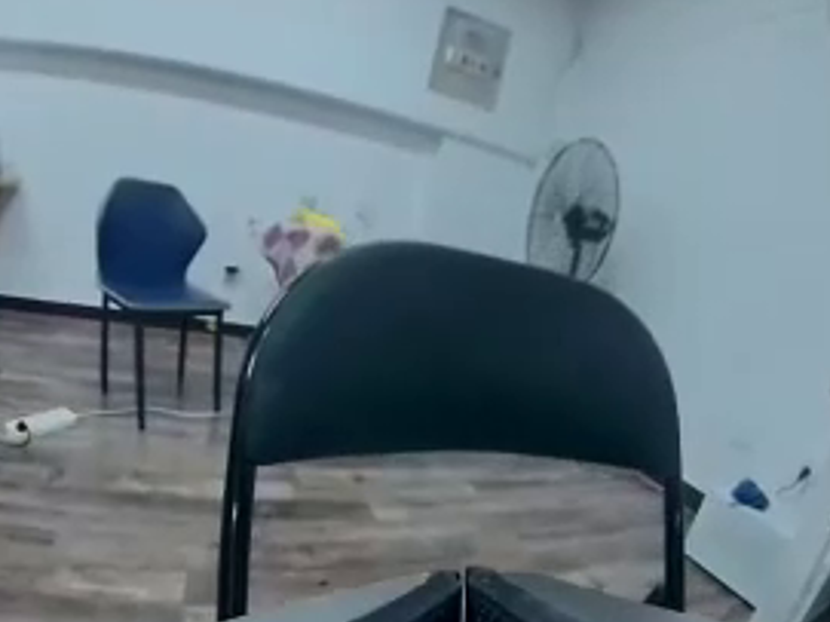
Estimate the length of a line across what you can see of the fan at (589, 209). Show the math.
Real size ~ 41.0 cm
Edges: (538, 195), (618, 218)
Size in pixels = sqrt((618 - 538)**2 + (218 - 195)**2) = 83 px
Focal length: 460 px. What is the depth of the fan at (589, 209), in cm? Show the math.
Depth = focal length * real size / size in pixels = 460 * 41.0 / 83 = 227.2 cm
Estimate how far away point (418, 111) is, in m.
2.52
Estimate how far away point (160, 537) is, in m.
0.94
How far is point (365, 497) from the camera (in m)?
1.35
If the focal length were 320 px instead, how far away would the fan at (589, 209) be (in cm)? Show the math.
Depth = focal length * real size / size in pixels = 320 * 41.0 / 83 = 158.1 cm
